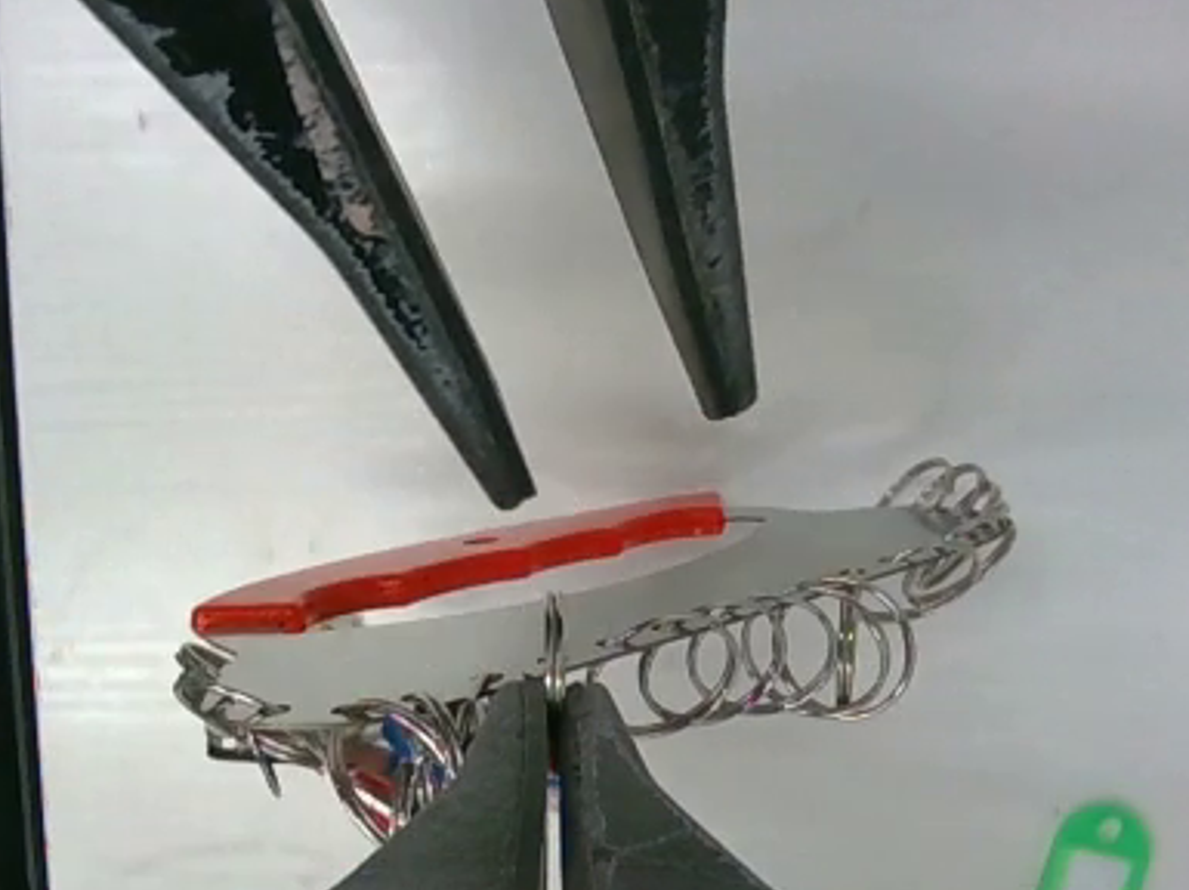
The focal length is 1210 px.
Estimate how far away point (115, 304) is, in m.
0.269
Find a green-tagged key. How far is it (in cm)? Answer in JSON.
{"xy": [1100, 857], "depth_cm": 27.3}
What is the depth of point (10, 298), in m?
0.270
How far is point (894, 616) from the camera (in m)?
0.246
